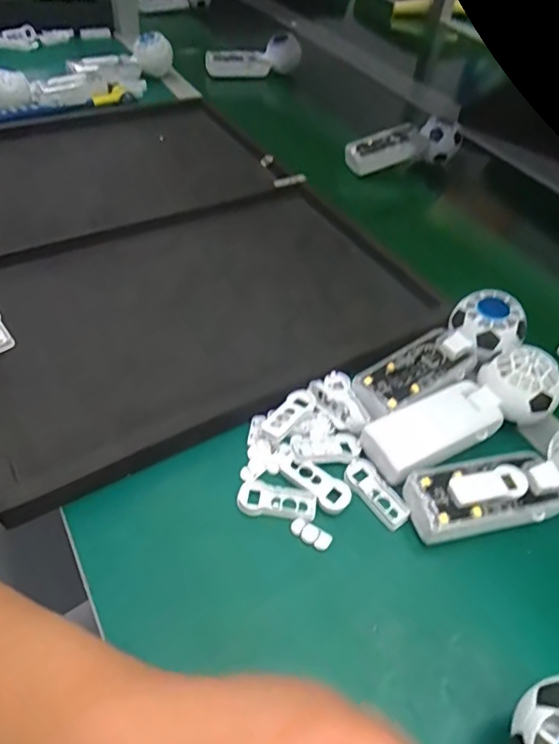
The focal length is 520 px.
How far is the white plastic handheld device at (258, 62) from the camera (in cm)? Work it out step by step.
Edge pixels: (206, 71), (301, 47)
True size ≈ 17.3 cm
Apparent size = √((301 − 206)² + (71 − 47)²) = 98 px
Depth = focal length × true size / apparent size = 520 × 17.3 / 98 = 91.8 cm
